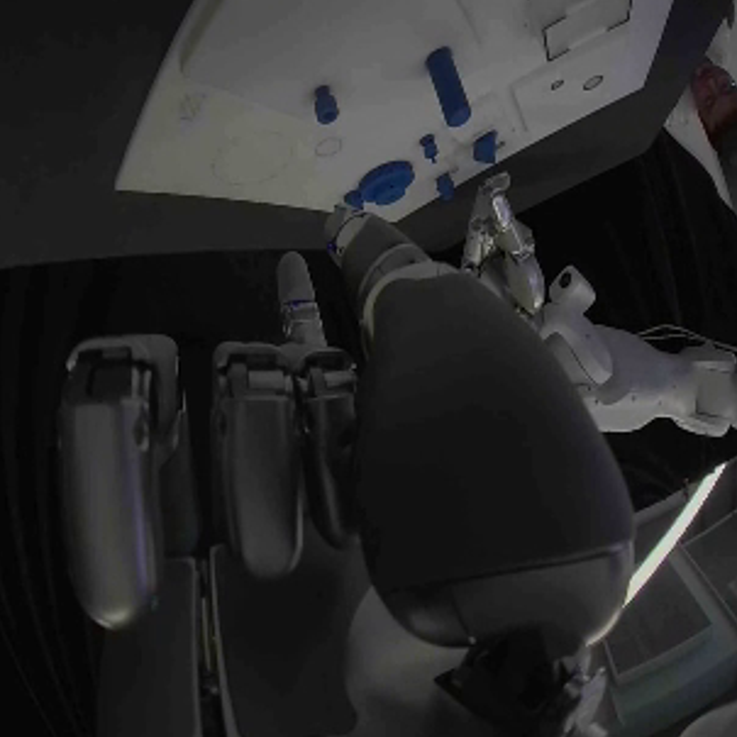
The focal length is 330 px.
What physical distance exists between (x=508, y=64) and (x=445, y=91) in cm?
9.6

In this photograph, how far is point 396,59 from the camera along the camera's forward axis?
0.149 m

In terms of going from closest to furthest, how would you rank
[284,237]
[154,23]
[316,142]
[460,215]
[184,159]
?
[154,23], [184,159], [316,142], [284,237], [460,215]

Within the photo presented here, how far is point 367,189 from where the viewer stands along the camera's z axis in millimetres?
309

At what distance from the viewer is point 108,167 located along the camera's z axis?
16.0cm

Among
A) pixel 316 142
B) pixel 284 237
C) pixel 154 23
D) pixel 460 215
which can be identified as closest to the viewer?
pixel 154 23

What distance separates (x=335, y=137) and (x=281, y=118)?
0.178ft

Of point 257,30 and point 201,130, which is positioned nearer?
point 257,30

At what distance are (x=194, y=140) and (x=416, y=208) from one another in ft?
1.189

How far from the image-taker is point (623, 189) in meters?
0.958

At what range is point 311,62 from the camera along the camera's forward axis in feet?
0.438

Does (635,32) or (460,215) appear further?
(460,215)

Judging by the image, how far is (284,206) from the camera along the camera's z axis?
314 mm

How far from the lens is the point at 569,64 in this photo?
188 millimetres

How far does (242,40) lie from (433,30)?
100 millimetres

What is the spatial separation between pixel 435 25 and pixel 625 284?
4.219 feet

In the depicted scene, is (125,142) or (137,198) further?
(137,198)

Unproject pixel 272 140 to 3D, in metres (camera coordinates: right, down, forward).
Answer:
(-0.071, -0.129, 0.204)

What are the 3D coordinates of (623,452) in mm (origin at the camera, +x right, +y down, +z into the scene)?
(947, 285, 999)

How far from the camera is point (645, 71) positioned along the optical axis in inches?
8.23

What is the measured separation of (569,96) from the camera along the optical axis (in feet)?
0.774

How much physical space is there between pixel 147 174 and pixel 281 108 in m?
0.108

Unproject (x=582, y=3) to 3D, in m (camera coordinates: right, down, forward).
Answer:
(0.129, -0.169, 0.117)
